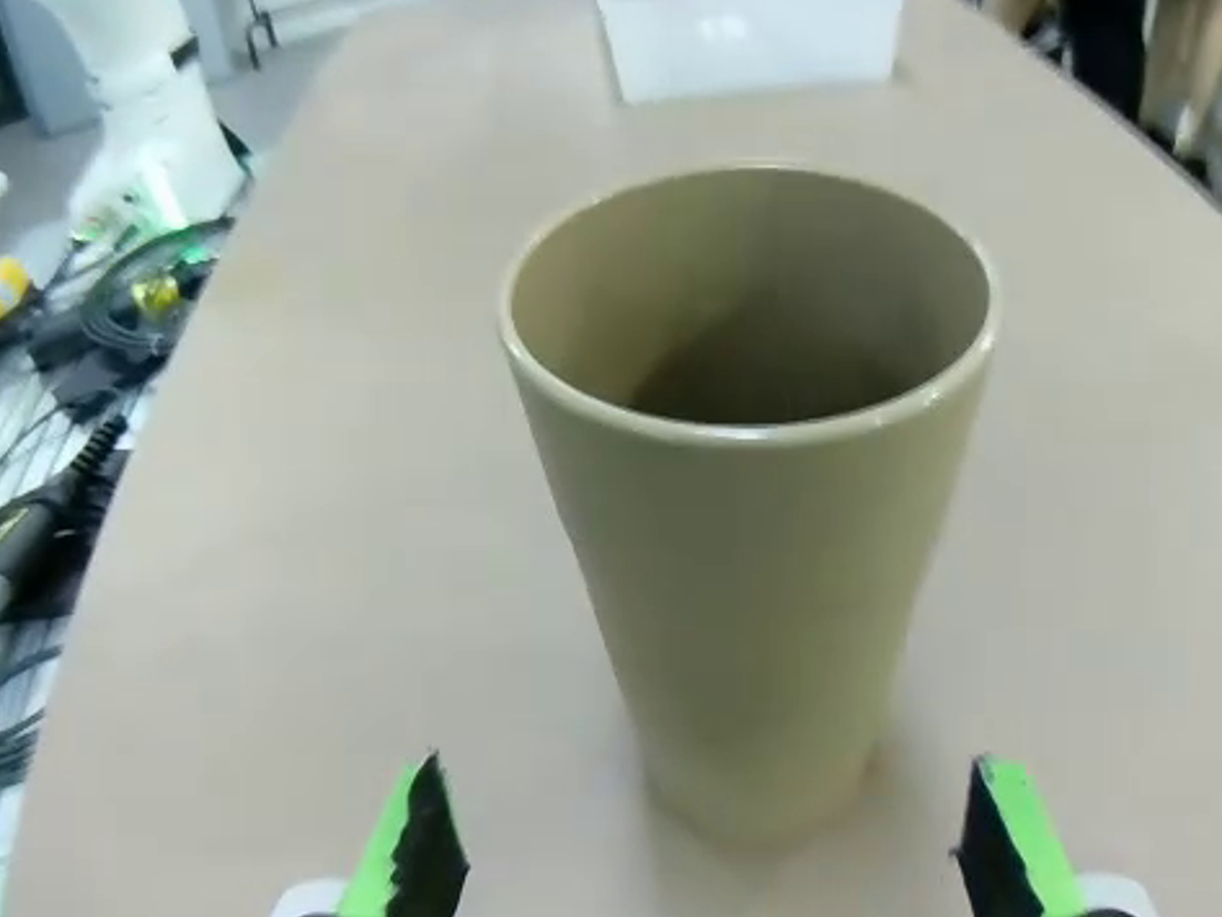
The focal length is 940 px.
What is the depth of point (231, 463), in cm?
37.1
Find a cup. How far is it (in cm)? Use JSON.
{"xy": [753, 494], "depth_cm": 13.9}
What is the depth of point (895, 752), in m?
0.265
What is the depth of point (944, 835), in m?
0.246
